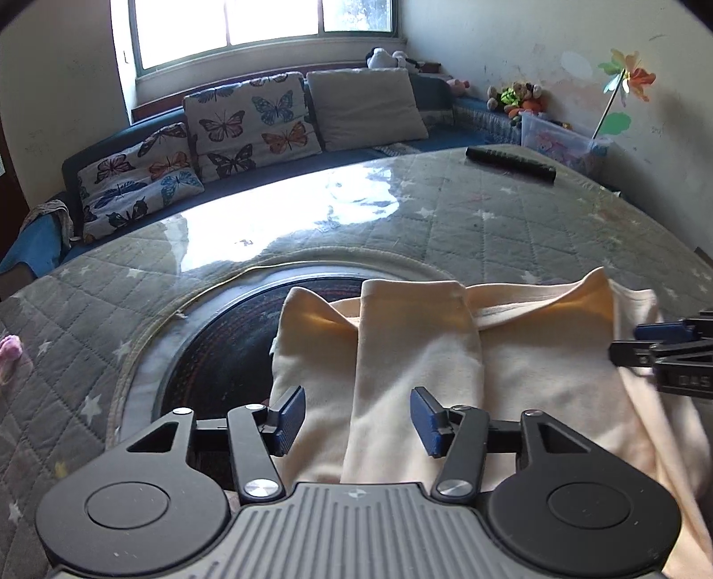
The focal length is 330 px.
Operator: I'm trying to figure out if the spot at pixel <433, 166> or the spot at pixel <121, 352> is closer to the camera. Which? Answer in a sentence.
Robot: The spot at pixel <121, 352> is nearer.
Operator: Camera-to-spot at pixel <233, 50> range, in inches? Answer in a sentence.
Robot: It's about 63.3 inches away.
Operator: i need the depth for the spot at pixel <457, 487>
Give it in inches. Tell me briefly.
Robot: 2.4 inches from the camera.
